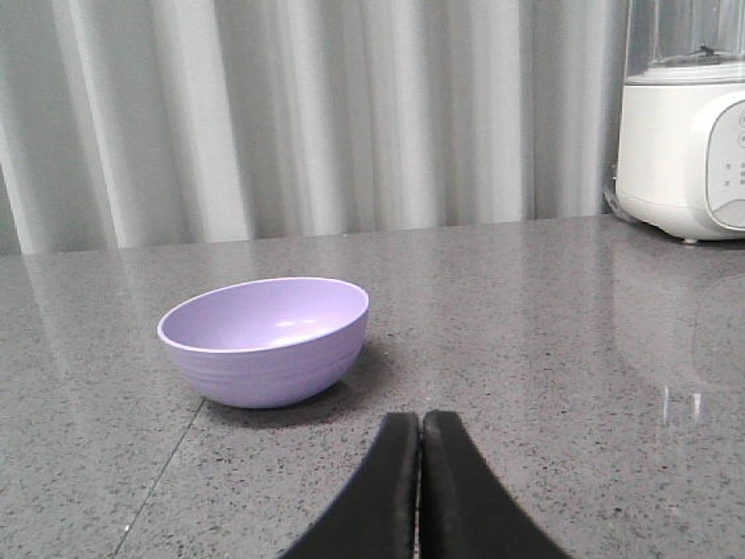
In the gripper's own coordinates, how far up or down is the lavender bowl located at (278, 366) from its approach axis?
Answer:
down by 4.0 inches
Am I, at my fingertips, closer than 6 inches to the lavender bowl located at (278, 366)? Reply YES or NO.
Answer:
NO
